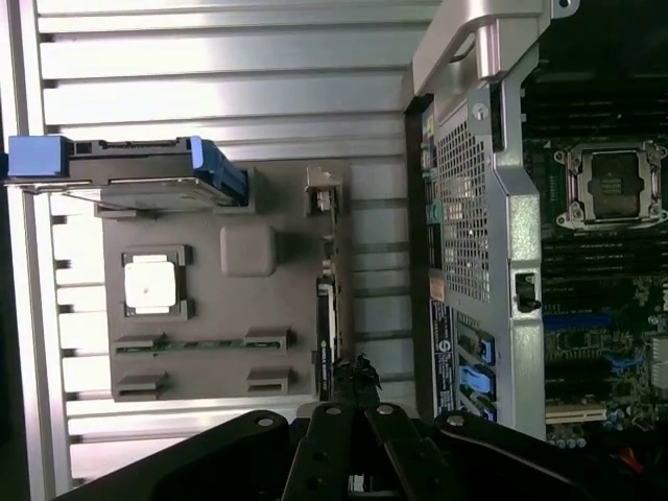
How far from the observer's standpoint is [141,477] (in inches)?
3.07

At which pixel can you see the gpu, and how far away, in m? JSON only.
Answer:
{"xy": [325, 312], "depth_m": 0.292}

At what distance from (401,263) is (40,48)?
37.6 centimetres

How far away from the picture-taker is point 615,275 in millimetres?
358

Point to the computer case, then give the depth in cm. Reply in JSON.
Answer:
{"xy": [470, 209], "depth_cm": 25.5}

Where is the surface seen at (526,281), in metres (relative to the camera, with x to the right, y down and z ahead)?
(0.097, 0.013, 0.206)

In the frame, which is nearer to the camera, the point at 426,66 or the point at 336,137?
the point at 426,66

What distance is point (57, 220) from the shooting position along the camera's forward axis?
1.203 ft

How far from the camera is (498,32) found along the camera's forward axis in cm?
20.4

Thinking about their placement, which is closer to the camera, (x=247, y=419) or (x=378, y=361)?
(x=247, y=419)

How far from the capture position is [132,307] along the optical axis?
34.9cm

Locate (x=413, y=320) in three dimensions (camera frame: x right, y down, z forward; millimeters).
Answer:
(71, 58, 361)

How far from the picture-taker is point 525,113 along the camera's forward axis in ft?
1.14

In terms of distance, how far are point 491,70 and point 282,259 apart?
0.22 metres

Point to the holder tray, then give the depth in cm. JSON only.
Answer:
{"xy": [213, 366], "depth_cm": 36.6}

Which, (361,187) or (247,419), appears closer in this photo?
(247,419)

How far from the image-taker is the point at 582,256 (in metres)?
0.36

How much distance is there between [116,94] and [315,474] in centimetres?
39.1

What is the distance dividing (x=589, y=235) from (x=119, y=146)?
0.37 meters

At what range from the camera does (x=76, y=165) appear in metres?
0.21
